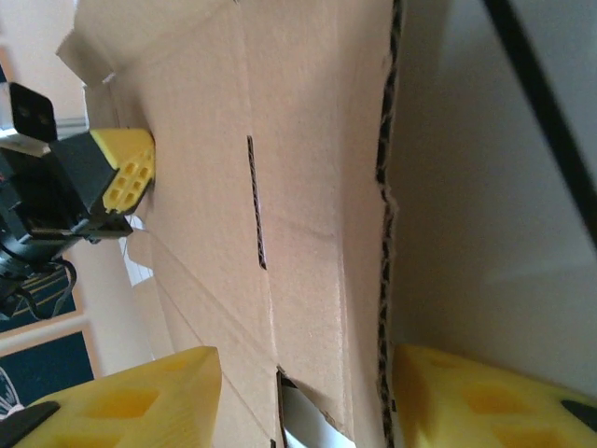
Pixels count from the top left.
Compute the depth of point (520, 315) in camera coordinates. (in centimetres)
7.1 centimeters
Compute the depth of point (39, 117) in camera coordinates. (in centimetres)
29.7 centimeters
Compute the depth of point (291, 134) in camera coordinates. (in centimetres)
12.1 centimeters
